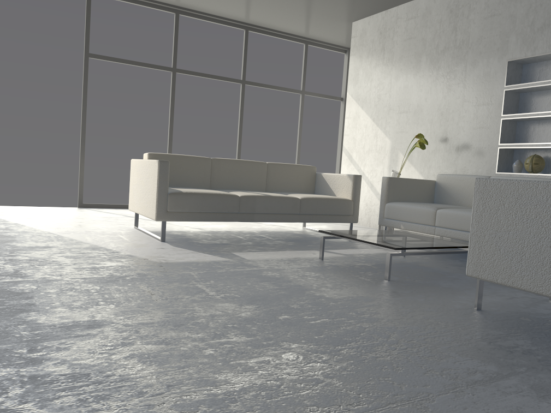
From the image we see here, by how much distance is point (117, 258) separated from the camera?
2.78 metres

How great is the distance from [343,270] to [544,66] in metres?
2.76

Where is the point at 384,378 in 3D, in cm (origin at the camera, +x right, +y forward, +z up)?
(30, 136, -48)

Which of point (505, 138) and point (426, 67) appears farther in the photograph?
point (426, 67)

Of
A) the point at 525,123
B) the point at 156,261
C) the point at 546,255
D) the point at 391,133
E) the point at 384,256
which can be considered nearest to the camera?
the point at 546,255

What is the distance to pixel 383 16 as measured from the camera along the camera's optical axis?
18.3 ft

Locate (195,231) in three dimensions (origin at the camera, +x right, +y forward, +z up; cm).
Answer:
(-70, 425, -22)

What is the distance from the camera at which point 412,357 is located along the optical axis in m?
1.53

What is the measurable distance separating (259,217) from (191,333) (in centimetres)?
230

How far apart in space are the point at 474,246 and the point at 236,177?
2.64 meters

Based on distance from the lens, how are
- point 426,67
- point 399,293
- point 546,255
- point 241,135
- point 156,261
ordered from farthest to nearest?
point 241,135 > point 426,67 > point 156,261 > point 399,293 > point 546,255

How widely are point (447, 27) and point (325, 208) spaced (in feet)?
7.43

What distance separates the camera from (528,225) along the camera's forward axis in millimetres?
1906

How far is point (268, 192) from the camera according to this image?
15.1 feet

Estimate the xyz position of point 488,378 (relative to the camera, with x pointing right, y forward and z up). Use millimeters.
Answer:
(619, 1406, -500)

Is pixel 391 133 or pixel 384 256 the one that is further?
pixel 391 133

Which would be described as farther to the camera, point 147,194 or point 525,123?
point 525,123

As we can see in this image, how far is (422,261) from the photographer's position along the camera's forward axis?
11.3 ft

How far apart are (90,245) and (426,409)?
2534 millimetres

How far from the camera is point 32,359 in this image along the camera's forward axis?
1322 millimetres

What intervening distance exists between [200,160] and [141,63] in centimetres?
226

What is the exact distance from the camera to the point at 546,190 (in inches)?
72.7

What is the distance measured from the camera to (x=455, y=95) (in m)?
4.67
